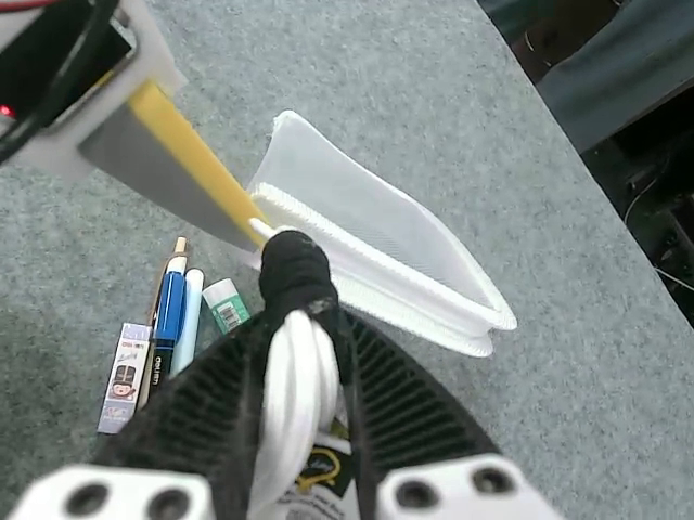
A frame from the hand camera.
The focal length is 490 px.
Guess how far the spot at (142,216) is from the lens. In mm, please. 313 millimeters, roughly.
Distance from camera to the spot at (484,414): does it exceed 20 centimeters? yes
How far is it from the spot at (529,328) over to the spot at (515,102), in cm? ~22 centimeters
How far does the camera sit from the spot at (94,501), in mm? 71 millimeters or so.
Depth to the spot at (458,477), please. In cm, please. About 8 centimeters.
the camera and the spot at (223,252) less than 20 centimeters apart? no
